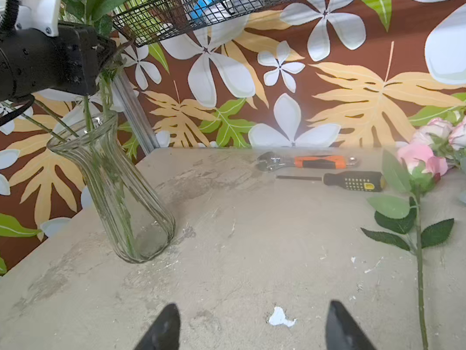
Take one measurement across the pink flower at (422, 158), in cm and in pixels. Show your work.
Physical size: about 6.6 cm
Edge pixels: (396, 155), (446, 161)
Size in pixels = sqrt((446 - 396)^2 + (161 - 155)^2) = 50 px
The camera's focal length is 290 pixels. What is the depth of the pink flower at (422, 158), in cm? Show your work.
Distance = focal length * physical size / size in pixels = 290 * 6.6 / 50 = 38.3 cm
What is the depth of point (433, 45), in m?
0.44
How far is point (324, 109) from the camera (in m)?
0.58
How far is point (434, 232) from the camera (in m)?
0.34
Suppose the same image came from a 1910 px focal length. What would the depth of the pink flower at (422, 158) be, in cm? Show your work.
Distance = focal length * physical size / size in pixels = 1910 * 6.6 / 50 = 252.1 cm
